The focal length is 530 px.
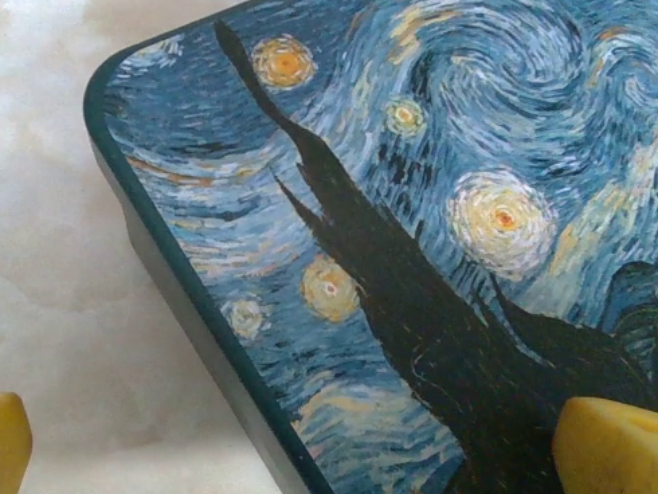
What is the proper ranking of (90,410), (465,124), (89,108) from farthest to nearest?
(90,410) → (465,124) → (89,108)

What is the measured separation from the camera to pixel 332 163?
10.3 centimetres

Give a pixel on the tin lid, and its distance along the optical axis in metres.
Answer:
(431, 199), 0.108 metres

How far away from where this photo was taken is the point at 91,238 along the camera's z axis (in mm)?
158

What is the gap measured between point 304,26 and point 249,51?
14 millimetres

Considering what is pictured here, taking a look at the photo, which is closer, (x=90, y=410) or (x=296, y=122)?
(x=296, y=122)

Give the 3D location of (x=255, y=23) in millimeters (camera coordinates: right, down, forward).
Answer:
(-15, -47, 108)

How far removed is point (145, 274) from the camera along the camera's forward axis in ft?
0.524

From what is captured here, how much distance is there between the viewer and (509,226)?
0.362ft

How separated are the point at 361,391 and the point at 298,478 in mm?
18

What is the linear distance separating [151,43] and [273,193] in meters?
0.039

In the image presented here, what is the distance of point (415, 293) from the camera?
0.328 ft

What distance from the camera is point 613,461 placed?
3.32 inches

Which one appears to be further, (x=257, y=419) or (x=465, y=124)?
(x=465, y=124)

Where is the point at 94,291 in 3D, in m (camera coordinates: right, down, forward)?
(-0.070, 0.014, 0.154)

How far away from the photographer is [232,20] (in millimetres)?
106

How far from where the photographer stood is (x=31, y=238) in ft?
0.503
